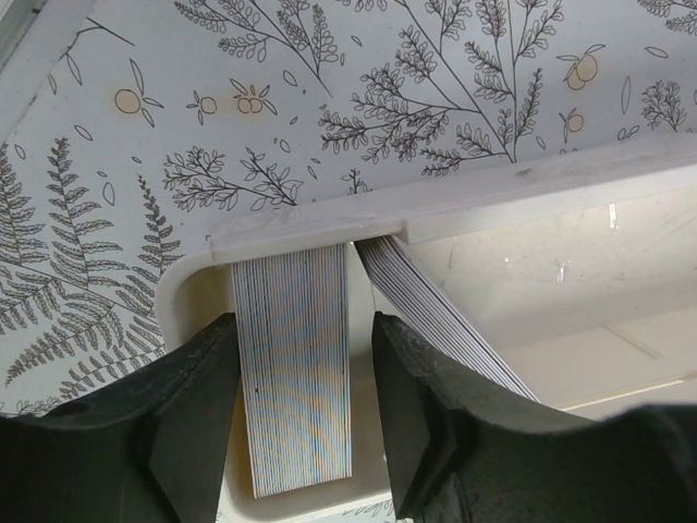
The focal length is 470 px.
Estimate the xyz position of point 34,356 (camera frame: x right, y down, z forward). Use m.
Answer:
(-0.126, 0.038, 0.178)

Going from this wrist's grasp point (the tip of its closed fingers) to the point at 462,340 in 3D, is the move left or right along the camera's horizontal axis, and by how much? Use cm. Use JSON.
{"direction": "right", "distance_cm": 4.7}

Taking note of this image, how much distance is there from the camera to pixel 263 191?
177mm

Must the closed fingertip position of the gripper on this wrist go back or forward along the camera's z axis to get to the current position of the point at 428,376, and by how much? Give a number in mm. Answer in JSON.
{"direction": "back", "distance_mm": 56}

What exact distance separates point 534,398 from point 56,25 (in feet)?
0.661

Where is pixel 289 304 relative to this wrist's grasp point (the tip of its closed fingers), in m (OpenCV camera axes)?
(-0.004, -0.008, -0.018)

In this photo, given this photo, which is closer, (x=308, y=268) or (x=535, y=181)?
(x=308, y=268)

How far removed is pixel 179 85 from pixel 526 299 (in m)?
0.166

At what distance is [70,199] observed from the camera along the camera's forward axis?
163mm

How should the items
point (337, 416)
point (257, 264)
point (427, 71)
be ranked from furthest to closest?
point (427, 71)
point (337, 416)
point (257, 264)

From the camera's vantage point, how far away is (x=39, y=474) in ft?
0.141

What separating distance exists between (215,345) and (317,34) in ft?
0.380

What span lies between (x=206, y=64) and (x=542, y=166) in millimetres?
134

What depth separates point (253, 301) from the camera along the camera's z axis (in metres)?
0.128

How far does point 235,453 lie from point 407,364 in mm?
78

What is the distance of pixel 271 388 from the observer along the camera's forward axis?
13.8 centimetres

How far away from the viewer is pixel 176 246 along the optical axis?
176 millimetres

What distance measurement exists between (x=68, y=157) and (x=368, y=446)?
0.147m

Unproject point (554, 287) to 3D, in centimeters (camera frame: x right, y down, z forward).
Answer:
(9.1, 1.1, 21.3)

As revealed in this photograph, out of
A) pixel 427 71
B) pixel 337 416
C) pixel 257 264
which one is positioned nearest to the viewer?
pixel 257 264

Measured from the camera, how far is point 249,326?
0.427 feet

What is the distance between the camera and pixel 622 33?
0.187m

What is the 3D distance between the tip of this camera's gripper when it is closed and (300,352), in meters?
0.014

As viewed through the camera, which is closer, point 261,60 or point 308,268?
point 308,268

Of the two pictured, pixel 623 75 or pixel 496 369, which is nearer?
pixel 496 369

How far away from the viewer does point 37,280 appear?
16.9 centimetres

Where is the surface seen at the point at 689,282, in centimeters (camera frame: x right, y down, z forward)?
(15.8, 1.0, 22.7)
